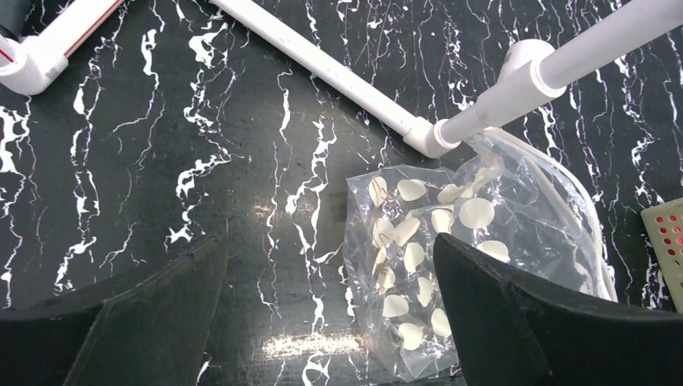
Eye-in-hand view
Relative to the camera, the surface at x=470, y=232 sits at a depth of 0.300 meters.
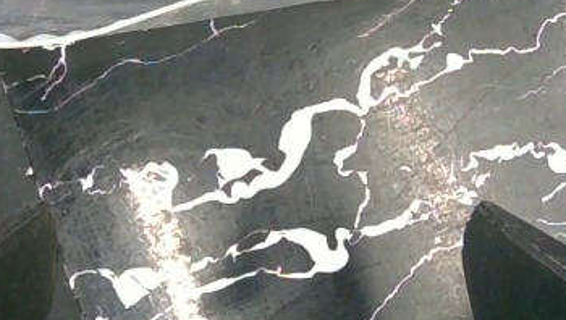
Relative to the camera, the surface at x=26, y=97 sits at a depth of 0.289 meters.
